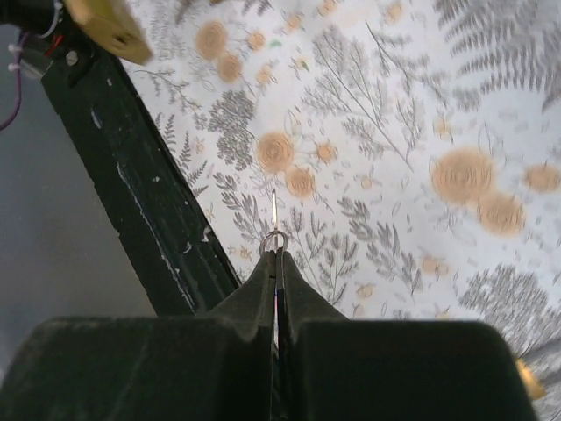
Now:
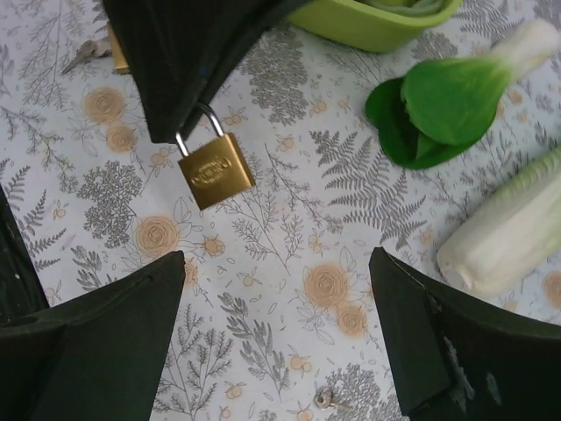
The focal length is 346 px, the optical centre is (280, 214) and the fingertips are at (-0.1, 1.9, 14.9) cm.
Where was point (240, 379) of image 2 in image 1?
[369, 280]
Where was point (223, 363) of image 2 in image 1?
[351, 265]
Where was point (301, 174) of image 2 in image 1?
[416, 46]
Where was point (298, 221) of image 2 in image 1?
[417, 106]
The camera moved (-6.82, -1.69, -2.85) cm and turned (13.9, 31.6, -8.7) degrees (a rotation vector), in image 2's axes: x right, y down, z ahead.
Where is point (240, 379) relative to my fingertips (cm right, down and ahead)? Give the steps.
Match in image 1: (369, 280)
Lens distortion: small
Corrected for the turn = (369, 280) rotated by (-13.9, -31.6, 8.7) degrees = (152, 376)
Parallax in x = 152 - 240 = -88 px
Pixels from centre = 152 - 280 = -128 px
Depth = (focal length × move right - pixels from centre × move ahead) / parallax = (346 × (-6.82) - (-128) × (-2.85)) / (-88) = (-2359.72 - 364.8) / (-88) = -2724.52 / (-88) = 31.0 cm
Right of the camera ≈ -3.6 cm
Down from the camera ≈ 14.9 cm
From the fingertips = (right, down, depth) - fingertips = (-3.6, 14.9, 31.0) - (-0.1, 1.9, 14.9) = (-3.5, 13.0, 16.1) cm
Would closing now pinch that exact spot? no
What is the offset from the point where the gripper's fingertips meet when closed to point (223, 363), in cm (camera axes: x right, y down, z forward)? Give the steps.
Match in image 1: (351, 265)
Lens distortion: small
Corrected for the turn = (351, 265) rotated by (-13.9, -31.6, 8.7) degrees = (134, 359)
Parallax in x = 134 - 223 = -89 px
Pixels from centre = 134 - 280 = -146 px
Depth = (focal length × move right - pixels from centre × move ahead) / parallax = (346 × (-6.82) - (-146) × (-2.85)) / (-89) = (-2359.72 - 416.1) / (-89) = -2775.82 / (-89) = 31.2 cm
Right of the camera ≈ -5.2 cm
Down from the camera ≈ 13.6 cm
From the fingertips = (right, down, depth) - fingertips = (-5.2, 13.6, 31.2) - (-0.1, 1.9, 14.9) = (-5.1, 11.7, 16.3) cm
Would closing now pinch that exact spot? no
